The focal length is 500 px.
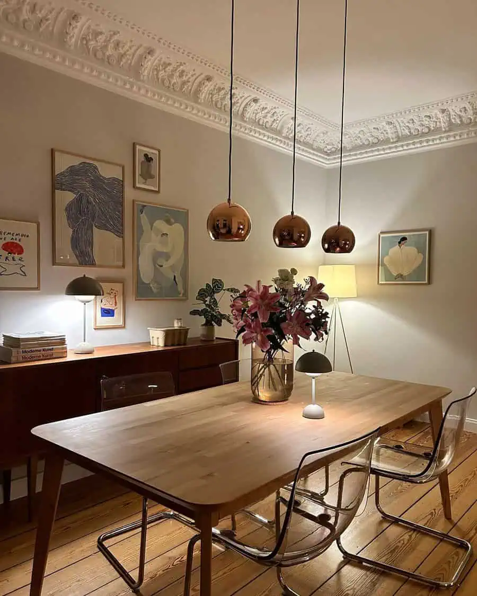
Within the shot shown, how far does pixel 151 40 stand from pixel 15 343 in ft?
7.12

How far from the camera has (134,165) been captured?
3.63 meters

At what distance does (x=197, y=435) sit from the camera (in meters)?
1.90

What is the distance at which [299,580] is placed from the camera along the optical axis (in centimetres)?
228

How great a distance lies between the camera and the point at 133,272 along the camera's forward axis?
3689mm

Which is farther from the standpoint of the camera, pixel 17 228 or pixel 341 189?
pixel 341 189

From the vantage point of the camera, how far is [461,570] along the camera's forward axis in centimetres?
234

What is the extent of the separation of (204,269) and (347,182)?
2.14 metres

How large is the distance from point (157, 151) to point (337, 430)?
8.68 feet

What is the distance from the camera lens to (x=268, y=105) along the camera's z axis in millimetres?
4441

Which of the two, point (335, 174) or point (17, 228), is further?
point (335, 174)

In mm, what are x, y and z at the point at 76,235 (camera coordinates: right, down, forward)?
(-1083, -418, 3312)

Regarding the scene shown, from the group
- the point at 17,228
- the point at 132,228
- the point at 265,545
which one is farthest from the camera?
the point at 132,228

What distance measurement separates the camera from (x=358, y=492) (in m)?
1.78

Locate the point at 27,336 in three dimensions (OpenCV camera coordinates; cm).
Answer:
(-119, 21, 279)

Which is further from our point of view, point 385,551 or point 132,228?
point 132,228

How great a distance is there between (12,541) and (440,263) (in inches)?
161

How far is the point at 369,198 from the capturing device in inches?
205

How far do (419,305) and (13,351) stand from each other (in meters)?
3.69

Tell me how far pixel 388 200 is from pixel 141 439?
4.05 m

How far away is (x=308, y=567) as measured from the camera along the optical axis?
239 centimetres

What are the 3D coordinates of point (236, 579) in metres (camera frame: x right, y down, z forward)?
(-0.01, 1.30, 2.28)

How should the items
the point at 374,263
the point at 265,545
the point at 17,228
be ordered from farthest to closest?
1. the point at 374,263
2. the point at 17,228
3. the point at 265,545
